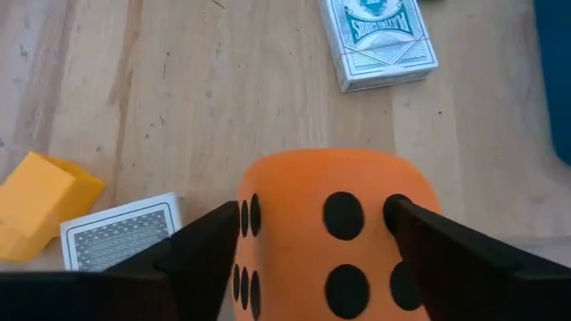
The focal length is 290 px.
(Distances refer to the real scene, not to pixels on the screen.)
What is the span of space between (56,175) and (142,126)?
5.8 cm

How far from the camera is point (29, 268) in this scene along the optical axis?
17.2 cm

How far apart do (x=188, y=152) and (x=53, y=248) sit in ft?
0.326

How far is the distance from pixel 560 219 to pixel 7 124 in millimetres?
380

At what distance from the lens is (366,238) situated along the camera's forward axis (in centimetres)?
10.6

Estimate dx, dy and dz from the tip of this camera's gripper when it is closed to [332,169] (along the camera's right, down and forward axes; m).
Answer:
(0.007, -0.015, 0.004)

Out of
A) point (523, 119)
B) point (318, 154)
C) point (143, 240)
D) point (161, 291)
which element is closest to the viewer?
point (161, 291)

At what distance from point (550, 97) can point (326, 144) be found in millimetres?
174

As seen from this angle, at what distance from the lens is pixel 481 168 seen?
201 millimetres

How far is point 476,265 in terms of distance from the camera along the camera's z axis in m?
0.063

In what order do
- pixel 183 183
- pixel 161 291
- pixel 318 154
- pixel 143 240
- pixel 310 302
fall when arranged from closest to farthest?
1. pixel 161 291
2. pixel 310 302
3. pixel 318 154
4. pixel 143 240
5. pixel 183 183

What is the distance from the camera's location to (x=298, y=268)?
0.099 meters

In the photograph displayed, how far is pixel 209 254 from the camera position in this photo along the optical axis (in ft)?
0.247

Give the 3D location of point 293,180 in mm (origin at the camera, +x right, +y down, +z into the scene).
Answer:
(3, 7, 110)

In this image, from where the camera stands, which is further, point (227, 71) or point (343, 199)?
point (227, 71)

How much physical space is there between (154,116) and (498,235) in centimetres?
24.6

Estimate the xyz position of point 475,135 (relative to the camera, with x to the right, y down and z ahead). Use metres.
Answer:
(0.137, -0.019, 0.206)

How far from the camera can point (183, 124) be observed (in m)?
0.196

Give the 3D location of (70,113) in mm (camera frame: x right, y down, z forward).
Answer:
(-147, -33, 194)

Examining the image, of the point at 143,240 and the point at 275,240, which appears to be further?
the point at 143,240

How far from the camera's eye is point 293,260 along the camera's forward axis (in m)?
0.100

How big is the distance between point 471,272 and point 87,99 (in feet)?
0.764

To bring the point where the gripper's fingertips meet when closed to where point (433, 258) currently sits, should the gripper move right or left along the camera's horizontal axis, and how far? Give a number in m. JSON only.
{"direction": "right", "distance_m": 0.030}

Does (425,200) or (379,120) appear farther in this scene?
(379,120)

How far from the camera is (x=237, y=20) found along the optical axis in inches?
8.50

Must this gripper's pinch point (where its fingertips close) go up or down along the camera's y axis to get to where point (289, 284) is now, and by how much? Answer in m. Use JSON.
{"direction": "down", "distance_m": 0.024}

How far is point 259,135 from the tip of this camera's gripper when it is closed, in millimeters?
100
